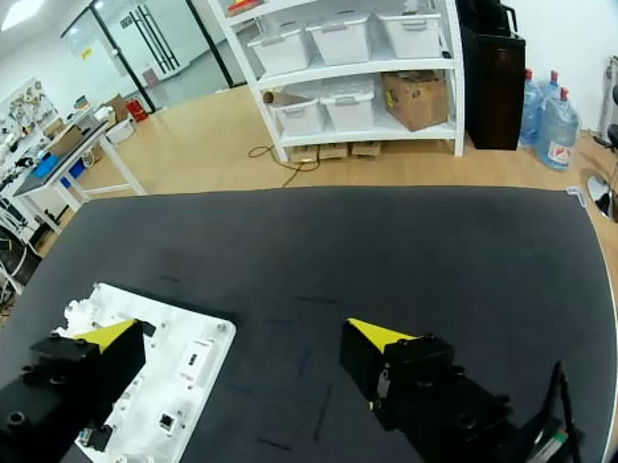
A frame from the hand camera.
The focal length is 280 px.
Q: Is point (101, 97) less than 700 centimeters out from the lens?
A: Yes.
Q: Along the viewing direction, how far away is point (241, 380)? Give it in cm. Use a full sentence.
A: Point (241, 380) appears at a camera distance of 25 centimeters.
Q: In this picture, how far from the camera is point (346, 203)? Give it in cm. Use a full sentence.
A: Point (346, 203) lies at roughly 38 centimeters from the camera.
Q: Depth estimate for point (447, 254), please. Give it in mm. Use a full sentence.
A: The range from the camera to point (447, 254) is 288 millimeters.
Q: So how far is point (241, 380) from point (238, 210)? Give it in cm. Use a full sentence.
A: The actual distance between point (241, 380) and point (238, 210) is close to 26 centimeters.
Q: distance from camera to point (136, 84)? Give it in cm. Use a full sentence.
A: The distance between the lens and point (136, 84) is 279 centimeters.
